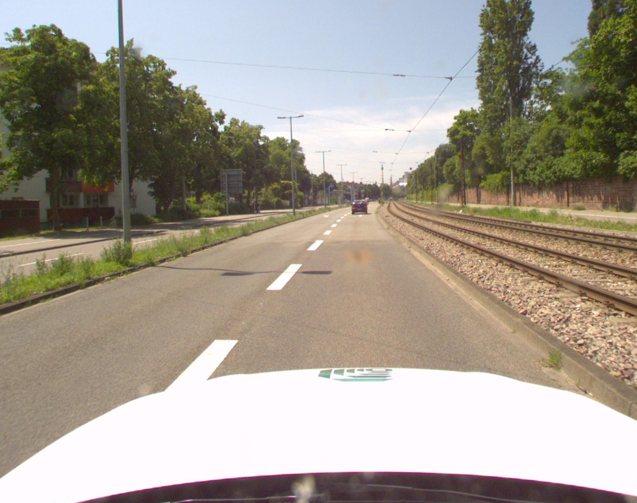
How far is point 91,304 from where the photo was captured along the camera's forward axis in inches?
299

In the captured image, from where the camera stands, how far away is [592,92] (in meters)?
23.5

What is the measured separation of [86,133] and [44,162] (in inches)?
118

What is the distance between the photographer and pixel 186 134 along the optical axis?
1444 inches

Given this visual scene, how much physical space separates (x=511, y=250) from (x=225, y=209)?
163ft

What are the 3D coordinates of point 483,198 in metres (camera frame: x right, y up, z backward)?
(21.29, 6.74, -56.50)

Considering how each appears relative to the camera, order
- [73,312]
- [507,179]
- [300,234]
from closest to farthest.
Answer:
[73,312]
[300,234]
[507,179]

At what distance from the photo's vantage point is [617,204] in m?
24.1

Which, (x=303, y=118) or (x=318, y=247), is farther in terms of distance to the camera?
(x=303, y=118)

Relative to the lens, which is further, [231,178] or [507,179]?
[231,178]

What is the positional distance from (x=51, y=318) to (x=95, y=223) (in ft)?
140

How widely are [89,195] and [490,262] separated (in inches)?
1760

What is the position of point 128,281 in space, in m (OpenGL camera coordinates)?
(-3.76, -0.54, -9.50)

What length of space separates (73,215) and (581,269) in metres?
44.7

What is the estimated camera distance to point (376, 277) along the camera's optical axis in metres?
9.00

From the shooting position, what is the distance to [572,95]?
26096 millimetres

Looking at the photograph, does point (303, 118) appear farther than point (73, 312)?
Yes

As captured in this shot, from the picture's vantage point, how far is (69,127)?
28.8 m

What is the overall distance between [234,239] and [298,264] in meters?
8.18

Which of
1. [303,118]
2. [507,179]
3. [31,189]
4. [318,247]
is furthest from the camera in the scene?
[507,179]

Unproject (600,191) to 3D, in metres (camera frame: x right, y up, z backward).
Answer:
(16.93, 3.54, -25.91)

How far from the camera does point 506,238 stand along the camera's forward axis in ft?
49.5

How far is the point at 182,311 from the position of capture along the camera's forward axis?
6.80 meters
